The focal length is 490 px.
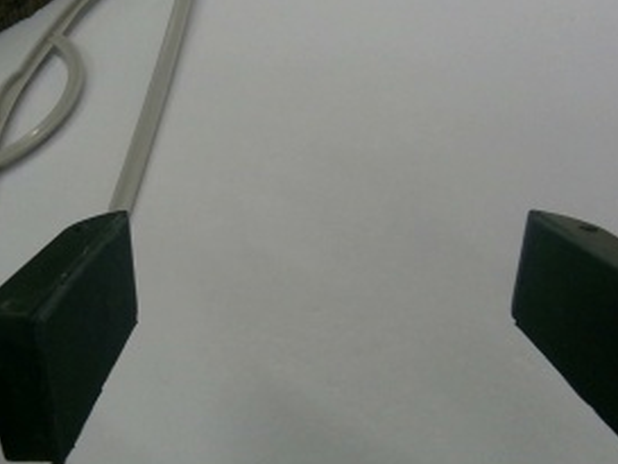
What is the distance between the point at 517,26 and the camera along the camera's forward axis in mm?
296

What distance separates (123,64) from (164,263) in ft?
0.508

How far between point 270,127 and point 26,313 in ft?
0.702

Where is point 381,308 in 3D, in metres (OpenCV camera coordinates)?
(0.029, 0.031, 0.205)

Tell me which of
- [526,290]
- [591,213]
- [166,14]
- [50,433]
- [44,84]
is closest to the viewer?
[50,433]

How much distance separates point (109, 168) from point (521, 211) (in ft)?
0.677

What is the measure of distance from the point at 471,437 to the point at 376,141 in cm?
14.3

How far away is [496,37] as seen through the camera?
0.956 ft

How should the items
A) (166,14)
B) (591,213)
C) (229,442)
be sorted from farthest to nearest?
(166,14) → (591,213) → (229,442)

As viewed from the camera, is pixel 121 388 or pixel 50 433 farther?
pixel 121 388

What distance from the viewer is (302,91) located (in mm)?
278

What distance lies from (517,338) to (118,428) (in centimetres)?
15.7

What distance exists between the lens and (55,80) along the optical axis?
0.301 meters

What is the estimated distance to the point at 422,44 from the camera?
11.52 inches

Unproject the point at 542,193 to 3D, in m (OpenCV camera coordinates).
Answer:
(0.106, -0.018, 0.231)

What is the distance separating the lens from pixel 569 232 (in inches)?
3.52

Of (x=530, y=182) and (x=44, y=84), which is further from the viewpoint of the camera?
(x=44, y=84)

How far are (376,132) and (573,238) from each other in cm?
17.8

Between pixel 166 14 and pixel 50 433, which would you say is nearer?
pixel 50 433

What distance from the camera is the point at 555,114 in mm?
256

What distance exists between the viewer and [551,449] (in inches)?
6.85

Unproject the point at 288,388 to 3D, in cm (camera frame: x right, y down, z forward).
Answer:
(-0.8, 6.0, 19.0)

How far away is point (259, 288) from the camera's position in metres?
0.214
